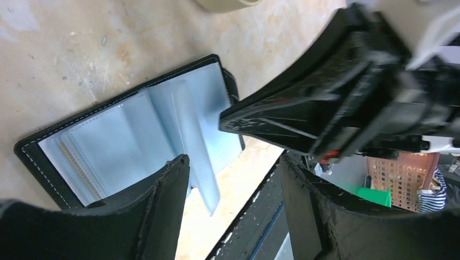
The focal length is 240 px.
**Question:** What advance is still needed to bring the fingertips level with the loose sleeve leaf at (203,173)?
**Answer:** 0.008 m

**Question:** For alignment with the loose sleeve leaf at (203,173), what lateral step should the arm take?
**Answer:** left 0.023 m

